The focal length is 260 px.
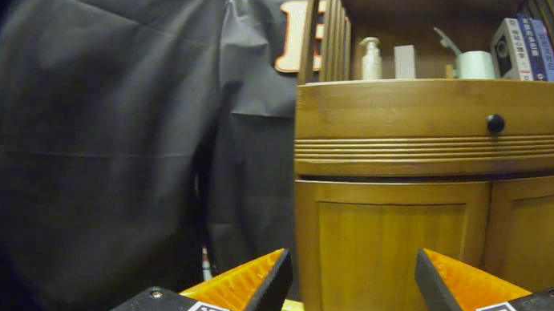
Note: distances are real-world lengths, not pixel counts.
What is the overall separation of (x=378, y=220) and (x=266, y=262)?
0.26 metres

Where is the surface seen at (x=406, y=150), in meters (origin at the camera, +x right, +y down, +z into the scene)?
(0.177, -0.006, 0.319)

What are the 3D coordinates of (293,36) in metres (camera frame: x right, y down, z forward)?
(0.036, -0.514, 0.893)

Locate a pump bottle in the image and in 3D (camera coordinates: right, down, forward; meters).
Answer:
[370, 58], at (0.227, -0.282, 0.581)

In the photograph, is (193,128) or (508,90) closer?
(508,90)

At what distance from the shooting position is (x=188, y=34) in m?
0.71

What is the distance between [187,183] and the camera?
0.70m

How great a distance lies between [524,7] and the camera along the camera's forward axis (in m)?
0.36

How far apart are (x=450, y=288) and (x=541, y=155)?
13.24 inches

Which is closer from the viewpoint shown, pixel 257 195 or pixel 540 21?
pixel 540 21

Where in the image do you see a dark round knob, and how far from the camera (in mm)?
(495, 123), 244 mm

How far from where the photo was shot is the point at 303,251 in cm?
39.3

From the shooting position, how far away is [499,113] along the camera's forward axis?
256 mm

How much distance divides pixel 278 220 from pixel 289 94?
49.8cm

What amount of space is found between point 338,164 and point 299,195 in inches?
3.27

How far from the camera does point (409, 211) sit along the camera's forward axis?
1.052 feet

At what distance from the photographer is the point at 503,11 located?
0.44 m

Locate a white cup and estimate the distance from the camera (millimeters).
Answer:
[475, 65], 374 millimeters

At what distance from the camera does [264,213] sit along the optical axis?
0.87m

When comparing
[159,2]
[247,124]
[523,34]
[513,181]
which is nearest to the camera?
[513,181]
